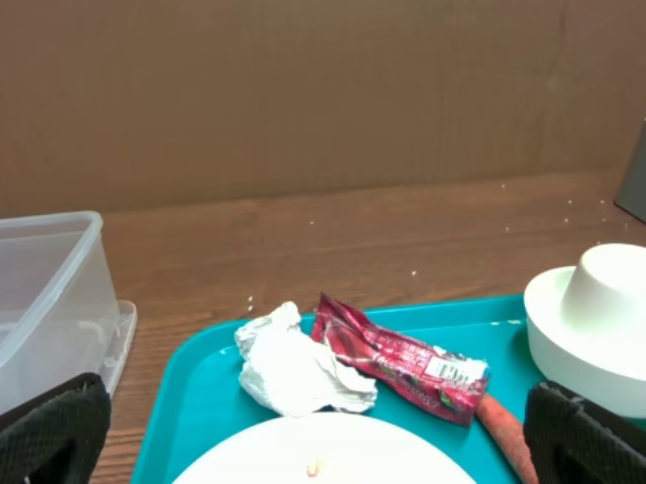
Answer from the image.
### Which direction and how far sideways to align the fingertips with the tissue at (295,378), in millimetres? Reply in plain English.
Lining my fingers up with the tissue at (295,378) takes a sideways move of 15 mm left.

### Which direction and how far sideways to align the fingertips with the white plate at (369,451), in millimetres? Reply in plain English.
Lining my fingers up with the white plate at (369,451) takes a sideways move of 29 mm right.

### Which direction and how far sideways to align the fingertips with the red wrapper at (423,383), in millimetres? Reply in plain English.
Lining my fingers up with the red wrapper at (423,383) takes a sideways move of 66 mm right.

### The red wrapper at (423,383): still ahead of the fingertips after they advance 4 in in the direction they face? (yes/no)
yes

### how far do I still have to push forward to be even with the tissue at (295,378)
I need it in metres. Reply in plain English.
Measured along the approach axis, the fingertips are short of the tissue at (295,378) by 0.143 m.

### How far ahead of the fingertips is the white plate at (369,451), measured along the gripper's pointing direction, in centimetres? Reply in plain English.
Ignoring sideways offset, the white plate at (369,451) is ahead of the fingertips along the approach axis by 10.0 cm.

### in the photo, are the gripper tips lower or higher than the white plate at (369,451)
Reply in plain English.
The gripper tips are higher in the photo.

